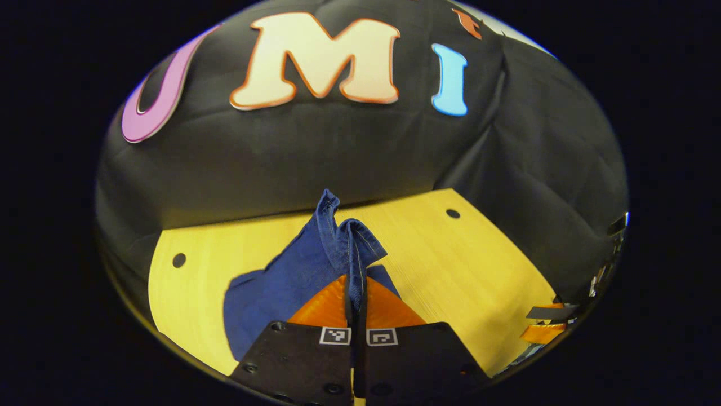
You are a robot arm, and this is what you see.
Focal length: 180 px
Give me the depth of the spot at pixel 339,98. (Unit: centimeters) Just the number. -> 28.3
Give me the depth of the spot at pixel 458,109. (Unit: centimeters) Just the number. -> 40.8
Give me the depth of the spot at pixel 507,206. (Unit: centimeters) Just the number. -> 60.4
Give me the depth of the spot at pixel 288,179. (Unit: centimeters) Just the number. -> 36.4
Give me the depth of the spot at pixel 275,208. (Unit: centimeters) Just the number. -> 40.7
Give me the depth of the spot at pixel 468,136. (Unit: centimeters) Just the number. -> 49.4
